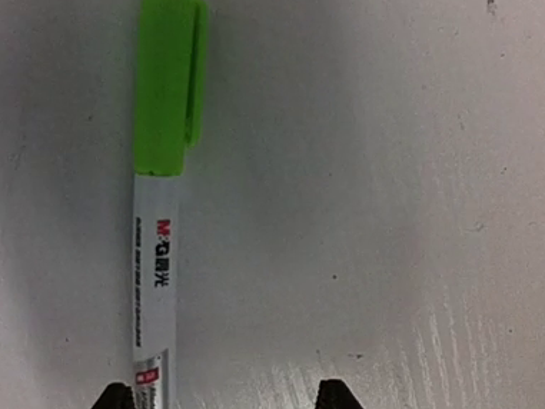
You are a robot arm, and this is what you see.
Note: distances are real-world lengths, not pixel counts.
Input: How far are the spot at pixel <399, 378> and the spot at pixel <364, 168> from each other?
Output: About 58 mm, straight-line.
Input: How far are the spot at pixel <329, 243> and the spot at pixel <461, 188> from each other?
Output: About 36 mm, straight-line.
Input: How far are the spot at pixel <103, 245> and the spot at pixel <445, 36> from each other?
Output: About 98 mm, straight-line.
Input: What distance separates the spot at pixel <461, 188> from the camera?
Output: 117 mm, roughly.
Input: what is distance of the spot at pixel <329, 243> to the camera
Output: Somewhere near 118 mm.
